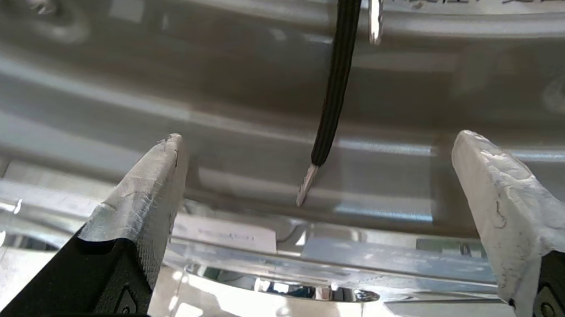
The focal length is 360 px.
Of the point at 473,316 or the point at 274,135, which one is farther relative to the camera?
the point at 473,316

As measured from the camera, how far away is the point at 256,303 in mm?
1284

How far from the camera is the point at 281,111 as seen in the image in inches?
4.53

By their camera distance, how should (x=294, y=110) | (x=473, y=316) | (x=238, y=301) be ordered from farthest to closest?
1. (x=238, y=301)
2. (x=473, y=316)
3. (x=294, y=110)

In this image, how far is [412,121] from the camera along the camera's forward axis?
0.370 feet

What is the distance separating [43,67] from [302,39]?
0.087m

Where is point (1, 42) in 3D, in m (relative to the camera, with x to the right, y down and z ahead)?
(-0.088, -0.036, 0.114)

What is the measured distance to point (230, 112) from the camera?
0.391ft

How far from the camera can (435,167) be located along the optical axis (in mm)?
124

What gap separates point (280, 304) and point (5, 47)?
4.229 ft

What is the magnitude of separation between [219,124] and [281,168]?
27 millimetres

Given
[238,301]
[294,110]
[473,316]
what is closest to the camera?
[294,110]

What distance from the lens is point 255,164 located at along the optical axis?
133 millimetres

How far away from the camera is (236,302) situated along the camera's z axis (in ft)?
4.222

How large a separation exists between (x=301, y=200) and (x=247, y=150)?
1.21 inches

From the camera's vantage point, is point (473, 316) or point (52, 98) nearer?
point (52, 98)

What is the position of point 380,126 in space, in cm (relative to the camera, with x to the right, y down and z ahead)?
(3.2, -1.0, 11.7)

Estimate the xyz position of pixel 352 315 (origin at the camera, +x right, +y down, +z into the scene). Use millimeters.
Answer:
(246, 551, 1261)

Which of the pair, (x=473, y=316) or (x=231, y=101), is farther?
(x=473, y=316)

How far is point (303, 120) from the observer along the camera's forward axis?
116mm

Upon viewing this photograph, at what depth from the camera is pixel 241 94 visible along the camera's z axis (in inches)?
4.45

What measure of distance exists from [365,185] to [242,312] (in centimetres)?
127.0
